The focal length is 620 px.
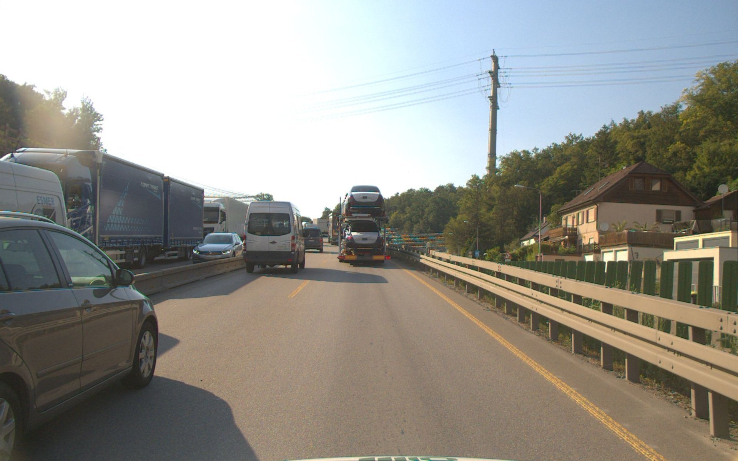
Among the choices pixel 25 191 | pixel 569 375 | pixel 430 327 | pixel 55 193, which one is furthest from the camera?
pixel 55 193

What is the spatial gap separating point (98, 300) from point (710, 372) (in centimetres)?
488

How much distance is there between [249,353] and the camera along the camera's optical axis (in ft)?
25.7

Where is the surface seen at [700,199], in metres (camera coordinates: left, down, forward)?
(-30.36, -2.46, 57.82)

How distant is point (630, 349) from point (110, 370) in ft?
16.1

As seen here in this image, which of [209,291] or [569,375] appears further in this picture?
[209,291]

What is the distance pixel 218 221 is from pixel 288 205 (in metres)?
22.2

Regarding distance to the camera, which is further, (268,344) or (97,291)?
(268,344)

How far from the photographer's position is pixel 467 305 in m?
13.3

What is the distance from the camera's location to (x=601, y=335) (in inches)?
272

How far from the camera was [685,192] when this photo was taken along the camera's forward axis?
191 feet

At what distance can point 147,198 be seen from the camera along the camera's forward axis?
25.9 m

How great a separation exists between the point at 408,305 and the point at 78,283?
8.99 m

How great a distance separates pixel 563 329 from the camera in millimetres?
9409

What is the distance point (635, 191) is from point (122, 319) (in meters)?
59.7

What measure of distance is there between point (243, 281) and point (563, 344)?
12704mm

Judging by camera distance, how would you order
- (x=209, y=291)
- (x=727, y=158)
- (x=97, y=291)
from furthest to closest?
(x=727, y=158) > (x=209, y=291) > (x=97, y=291)

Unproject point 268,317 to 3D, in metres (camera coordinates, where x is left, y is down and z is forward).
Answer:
(1.94, 1.57, 11.28)

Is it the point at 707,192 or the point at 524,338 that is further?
the point at 707,192

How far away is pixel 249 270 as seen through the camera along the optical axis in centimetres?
2322

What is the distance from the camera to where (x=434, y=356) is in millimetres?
7736

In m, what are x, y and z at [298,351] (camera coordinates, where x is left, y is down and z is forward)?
(1.01, 1.55, 8.10)

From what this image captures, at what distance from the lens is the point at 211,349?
819cm
